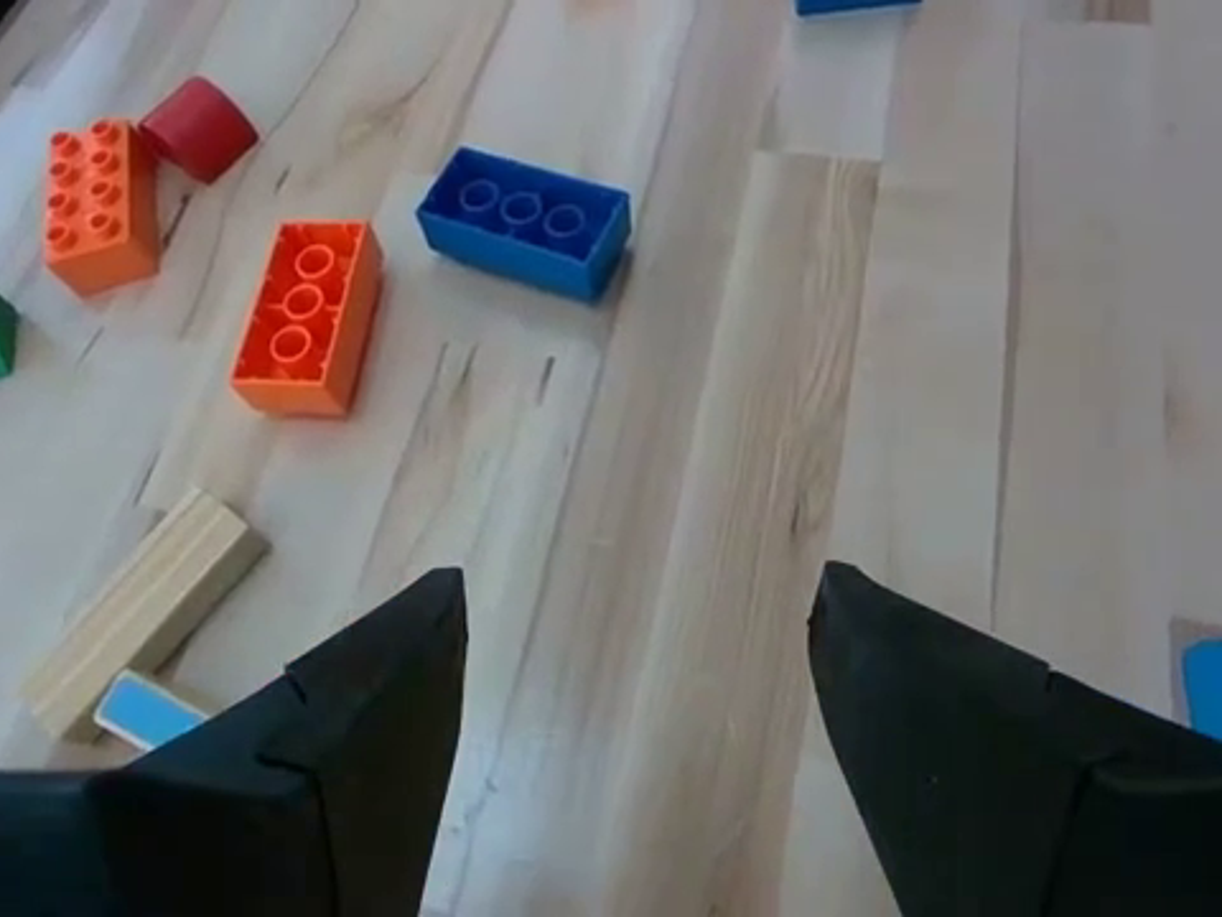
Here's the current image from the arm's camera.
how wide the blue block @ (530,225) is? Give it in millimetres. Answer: 37
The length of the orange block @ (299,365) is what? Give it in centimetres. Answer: 6.8
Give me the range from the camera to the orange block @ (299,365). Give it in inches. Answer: 10.0
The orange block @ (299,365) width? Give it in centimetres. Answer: 3.7
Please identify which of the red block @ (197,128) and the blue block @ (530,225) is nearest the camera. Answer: blue block
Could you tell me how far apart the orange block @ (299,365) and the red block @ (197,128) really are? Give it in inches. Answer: 5.1
